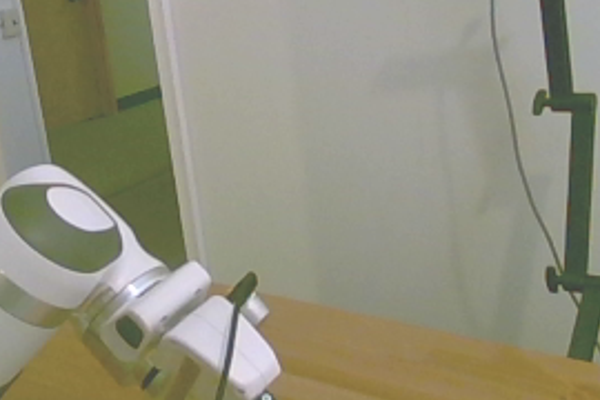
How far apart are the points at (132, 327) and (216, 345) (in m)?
0.068
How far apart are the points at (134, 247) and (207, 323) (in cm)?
11.5
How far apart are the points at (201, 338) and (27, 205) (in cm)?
14.4
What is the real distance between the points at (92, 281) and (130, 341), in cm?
5.6
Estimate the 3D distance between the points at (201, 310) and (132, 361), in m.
0.075
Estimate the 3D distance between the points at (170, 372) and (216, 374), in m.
0.072
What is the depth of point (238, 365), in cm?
56.9
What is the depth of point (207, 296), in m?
0.604
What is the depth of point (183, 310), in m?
0.601
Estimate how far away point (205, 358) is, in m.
0.573
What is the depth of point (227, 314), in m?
0.591
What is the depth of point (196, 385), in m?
0.617
